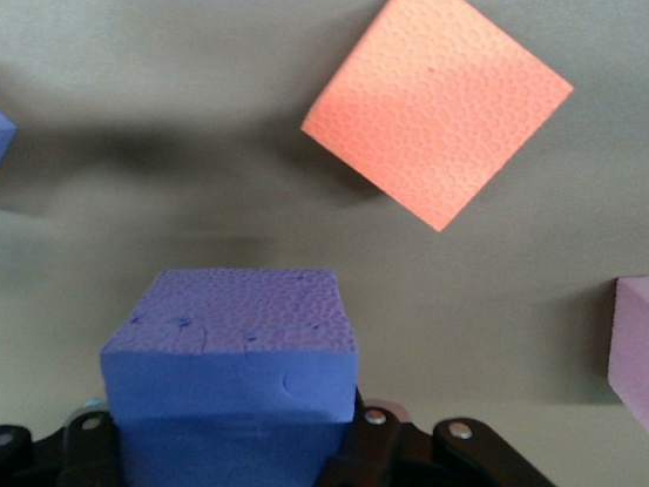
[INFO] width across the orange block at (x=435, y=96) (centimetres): 6
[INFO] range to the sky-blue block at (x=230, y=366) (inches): 4
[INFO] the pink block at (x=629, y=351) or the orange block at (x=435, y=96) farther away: pink block
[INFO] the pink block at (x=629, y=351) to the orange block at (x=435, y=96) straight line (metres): 0.15
